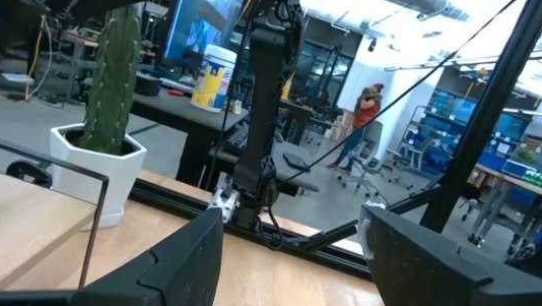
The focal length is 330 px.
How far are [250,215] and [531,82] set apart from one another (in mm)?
5592

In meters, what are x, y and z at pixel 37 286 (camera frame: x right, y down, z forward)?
(-0.284, 0.161, 0.380)

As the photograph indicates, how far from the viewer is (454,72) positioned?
15.709 ft

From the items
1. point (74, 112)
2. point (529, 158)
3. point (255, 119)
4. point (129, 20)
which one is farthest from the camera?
point (529, 158)

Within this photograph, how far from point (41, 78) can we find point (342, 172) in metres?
4.188

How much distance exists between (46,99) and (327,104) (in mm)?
3614

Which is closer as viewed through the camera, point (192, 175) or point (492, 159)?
point (192, 175)

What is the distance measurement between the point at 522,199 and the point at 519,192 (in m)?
0.092

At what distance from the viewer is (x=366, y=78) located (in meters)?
4.863

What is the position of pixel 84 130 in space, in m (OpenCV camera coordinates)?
(-0.307, -0.037, 0.526)

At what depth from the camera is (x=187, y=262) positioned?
0.228 feet

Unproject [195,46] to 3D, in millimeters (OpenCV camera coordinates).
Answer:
(-260, -363, 1118)

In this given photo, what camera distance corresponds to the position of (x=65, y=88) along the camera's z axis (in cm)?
400.7

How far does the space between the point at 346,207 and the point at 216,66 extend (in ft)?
9.617

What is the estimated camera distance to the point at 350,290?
63.4 cm

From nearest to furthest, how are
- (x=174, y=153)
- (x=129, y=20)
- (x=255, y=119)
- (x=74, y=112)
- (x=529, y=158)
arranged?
(x=129, y=20)
(x=255, y=119)
(x=174, y=153)
(x=74, y=112)
(x=529, y=158)

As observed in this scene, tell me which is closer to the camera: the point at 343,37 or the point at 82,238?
the point at 82,238

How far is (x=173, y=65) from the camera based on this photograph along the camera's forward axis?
1014 mm

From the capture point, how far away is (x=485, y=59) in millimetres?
4415

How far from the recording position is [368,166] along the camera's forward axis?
493.3 cm

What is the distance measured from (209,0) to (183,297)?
1177mm

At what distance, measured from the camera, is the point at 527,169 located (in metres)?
3.776
